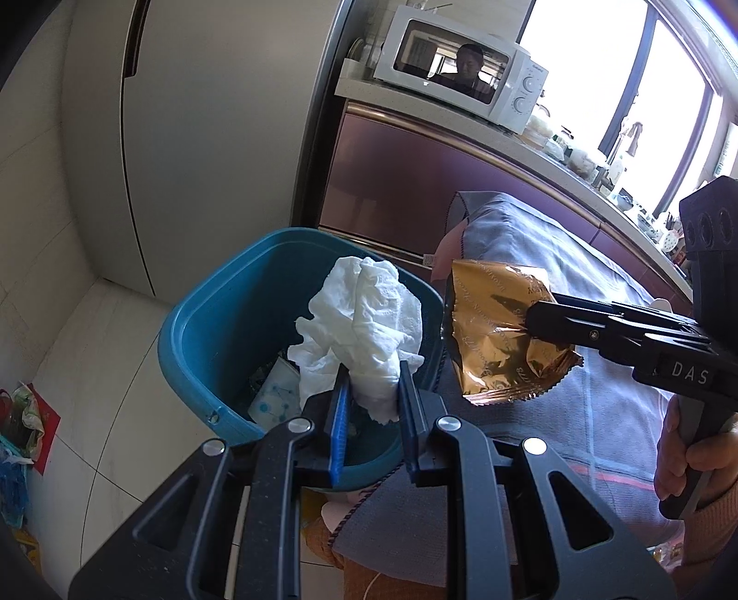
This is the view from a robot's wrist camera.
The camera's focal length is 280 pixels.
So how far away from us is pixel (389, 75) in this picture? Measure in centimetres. 57.9 centimetres
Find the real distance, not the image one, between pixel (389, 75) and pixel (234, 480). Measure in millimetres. 826 millimetres
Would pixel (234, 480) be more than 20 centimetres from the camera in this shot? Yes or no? no
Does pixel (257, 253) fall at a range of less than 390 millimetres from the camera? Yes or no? yes
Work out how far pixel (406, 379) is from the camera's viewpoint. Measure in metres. 0.106 metres
